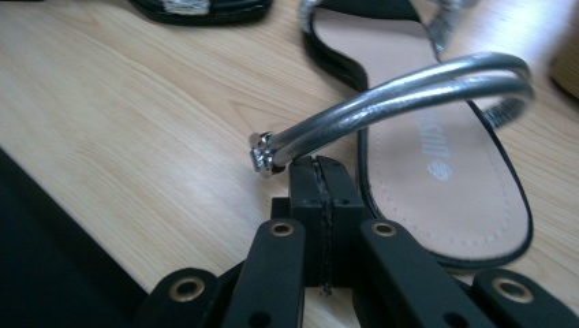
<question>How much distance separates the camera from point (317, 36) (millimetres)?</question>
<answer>Depth: 189 mm.</answer>
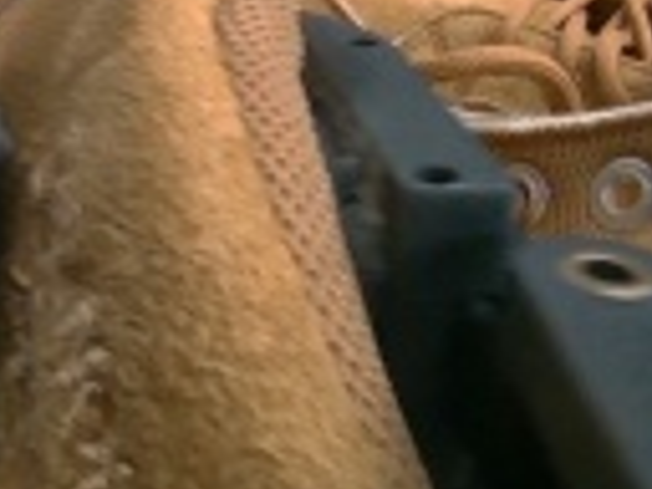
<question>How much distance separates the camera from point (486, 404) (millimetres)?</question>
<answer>Depth: 85 mm.</answer>
